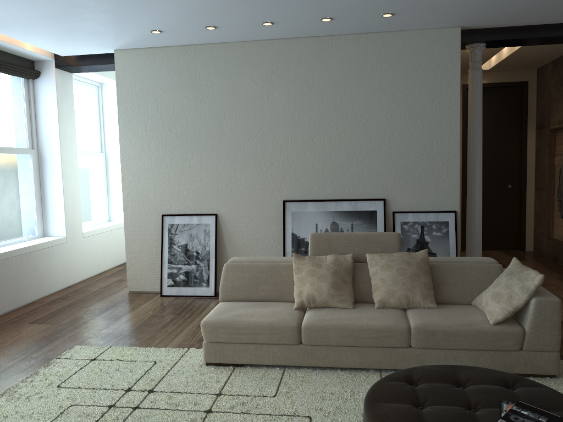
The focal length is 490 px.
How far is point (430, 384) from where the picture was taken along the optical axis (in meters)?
2.61

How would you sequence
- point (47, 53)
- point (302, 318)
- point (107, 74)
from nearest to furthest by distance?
point (302, 318) → point (47, 53) → point (107, 74)

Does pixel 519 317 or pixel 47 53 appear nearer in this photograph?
pixel 519 317

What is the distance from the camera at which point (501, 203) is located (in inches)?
326

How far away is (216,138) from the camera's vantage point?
5.82 metres

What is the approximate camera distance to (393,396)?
2469 millimetres

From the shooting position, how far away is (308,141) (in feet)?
18.6

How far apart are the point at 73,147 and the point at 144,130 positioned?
4.75 feet

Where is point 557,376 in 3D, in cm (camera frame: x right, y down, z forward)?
(194, 116, 342)

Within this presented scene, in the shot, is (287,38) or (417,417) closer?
(417,417)

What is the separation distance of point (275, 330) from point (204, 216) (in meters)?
2.59

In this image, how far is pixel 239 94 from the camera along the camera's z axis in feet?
18.8

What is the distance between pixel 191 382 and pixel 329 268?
1.39 meters

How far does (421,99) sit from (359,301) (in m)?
2.60

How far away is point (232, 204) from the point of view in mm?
5865

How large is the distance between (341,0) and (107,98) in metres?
5.11

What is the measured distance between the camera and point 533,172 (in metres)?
8.06

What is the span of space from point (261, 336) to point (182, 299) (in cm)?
238

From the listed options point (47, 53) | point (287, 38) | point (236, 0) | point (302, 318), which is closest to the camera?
point (302, 318)

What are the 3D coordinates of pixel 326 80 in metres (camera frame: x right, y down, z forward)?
(0.52, -1.49, 5.56)

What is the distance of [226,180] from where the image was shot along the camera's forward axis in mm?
5849

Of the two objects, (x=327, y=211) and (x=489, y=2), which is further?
(x=327, y=211)

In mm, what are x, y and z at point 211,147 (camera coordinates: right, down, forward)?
(-839, -760, 5836)
